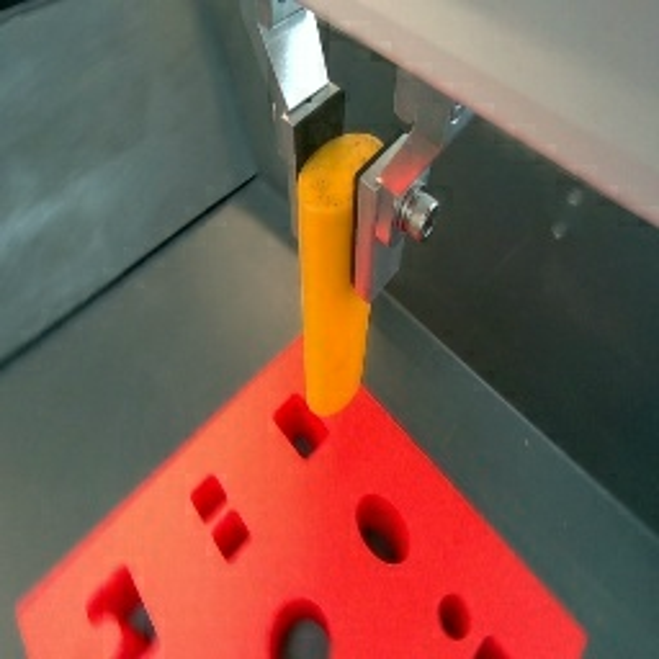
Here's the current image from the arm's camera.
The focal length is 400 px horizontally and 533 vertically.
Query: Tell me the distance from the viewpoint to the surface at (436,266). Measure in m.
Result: 0.357
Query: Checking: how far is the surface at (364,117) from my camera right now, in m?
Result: 0.358
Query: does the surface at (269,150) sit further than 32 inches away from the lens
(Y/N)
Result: N
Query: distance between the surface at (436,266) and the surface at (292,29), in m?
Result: 0.262
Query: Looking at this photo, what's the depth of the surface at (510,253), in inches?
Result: 12.1
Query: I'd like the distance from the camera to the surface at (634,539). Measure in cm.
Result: 29.0
